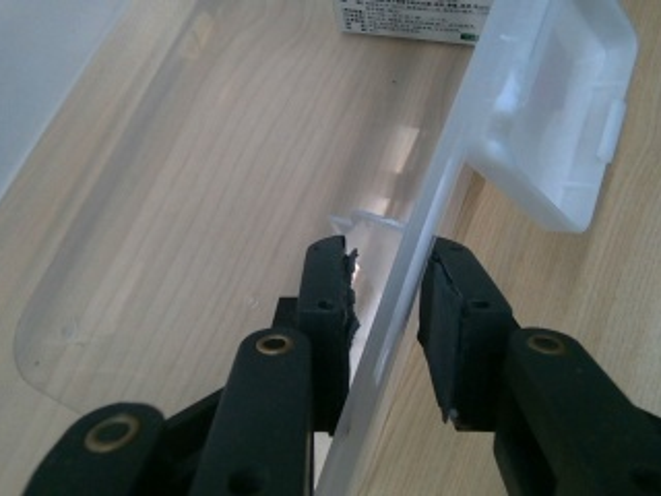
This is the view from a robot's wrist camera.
The point at (x=271, y=193) has a depth from the camera of eight inches.
The extra depth of the point at (x=626, y=389) over the point at (x=329, y=348) is three inches.
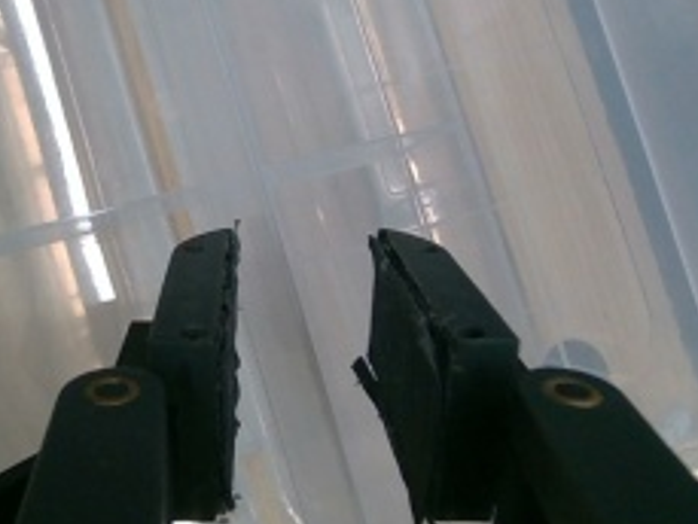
The point at (x=175, y=223) has a depth from the camera of eleven inches.
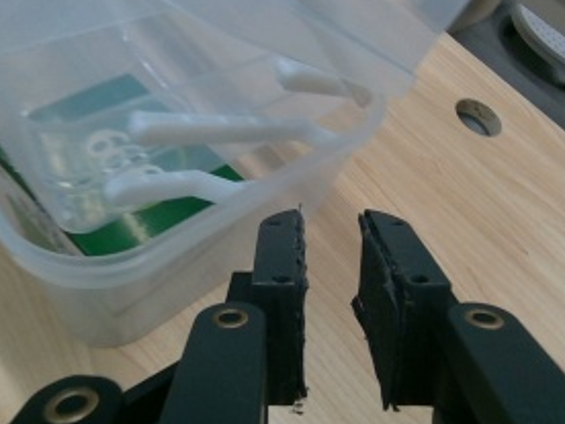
The point at (x=224, y=328) has a depth from the camera of three inches.
